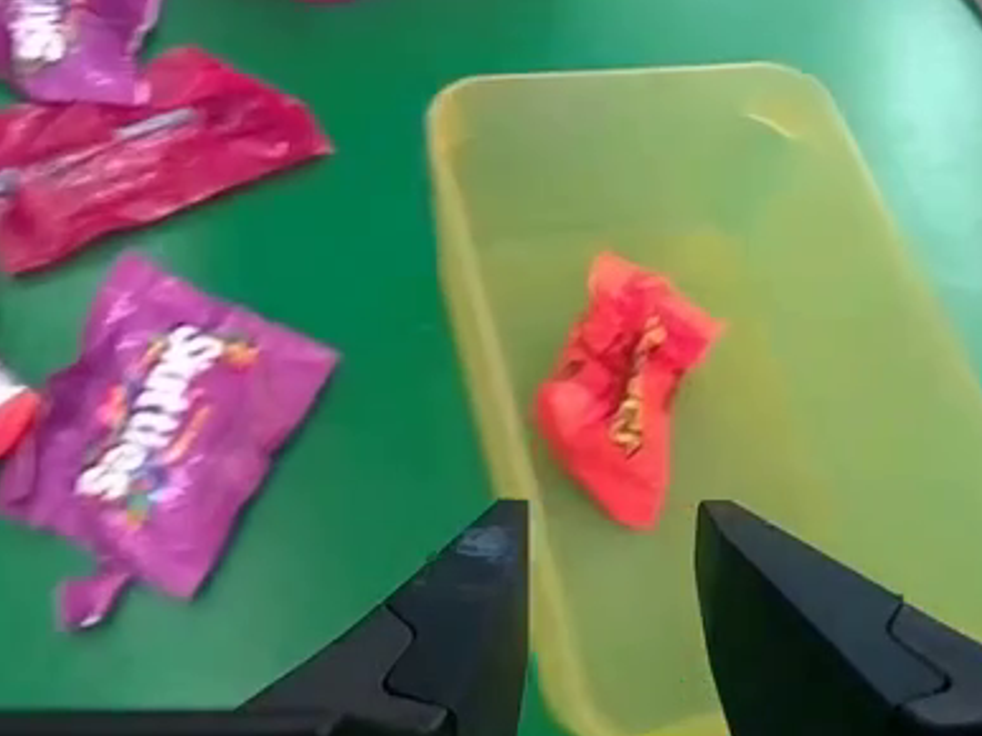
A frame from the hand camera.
What's the distance from the claw tips to the yellow bin at (965, 501) in metres? Return JSON. -> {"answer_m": 0.148}
